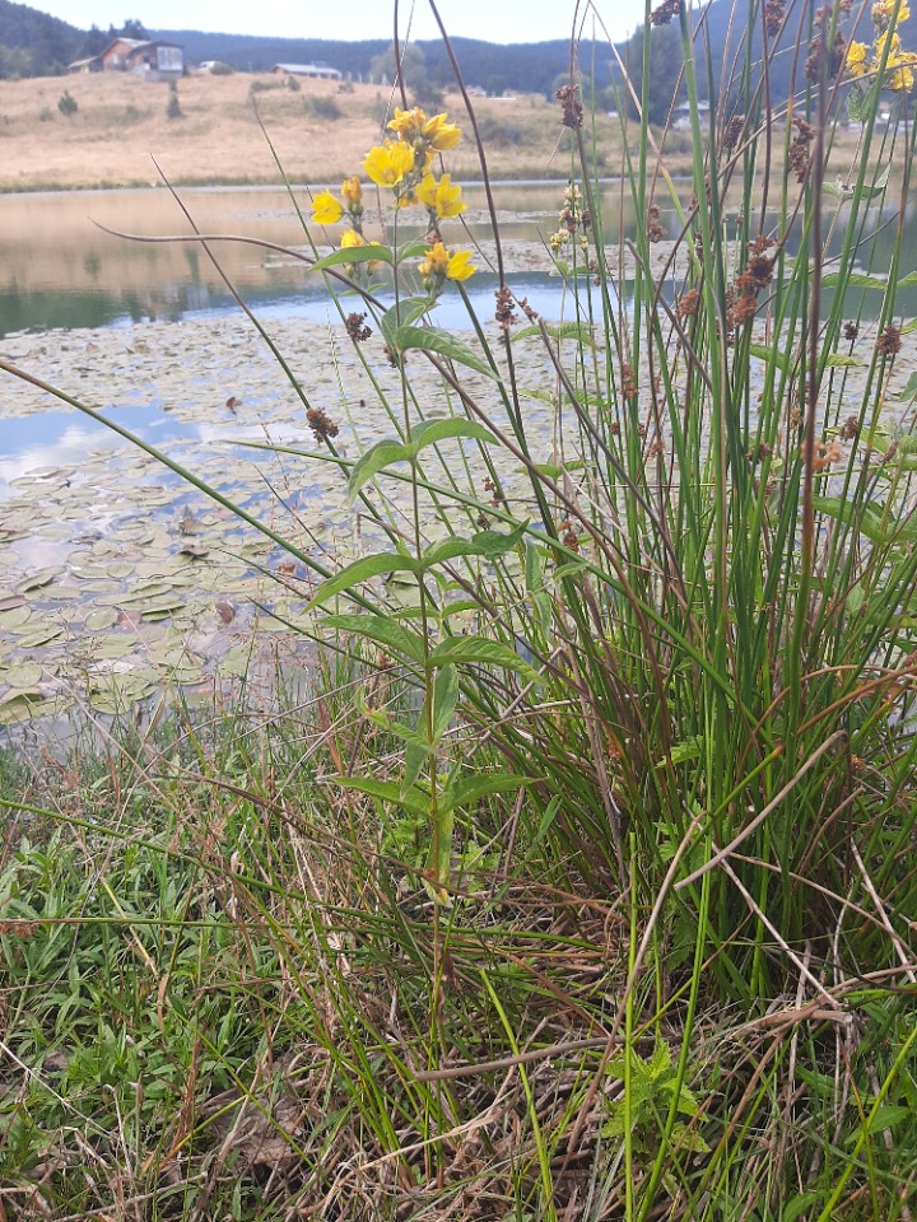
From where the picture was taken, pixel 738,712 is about 104.2cm away.
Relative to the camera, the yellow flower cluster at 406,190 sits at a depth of 94.4cm.
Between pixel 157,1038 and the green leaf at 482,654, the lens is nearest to the green leaf at 482,654.
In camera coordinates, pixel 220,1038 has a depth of 125.2cm.
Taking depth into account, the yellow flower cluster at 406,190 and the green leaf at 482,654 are 38.1cm apart.
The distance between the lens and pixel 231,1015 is 126.3cm.
